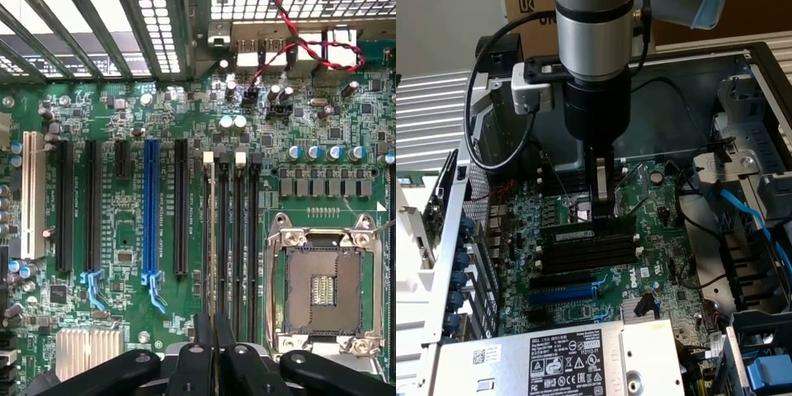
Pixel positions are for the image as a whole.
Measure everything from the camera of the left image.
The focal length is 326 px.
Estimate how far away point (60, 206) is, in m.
0.221
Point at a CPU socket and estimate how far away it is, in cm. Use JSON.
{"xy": [328, 284], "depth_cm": 21.7}
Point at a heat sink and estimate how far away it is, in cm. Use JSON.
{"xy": [90, 350], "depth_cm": 21.9}
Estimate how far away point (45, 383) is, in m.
0.182
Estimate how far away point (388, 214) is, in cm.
21.6
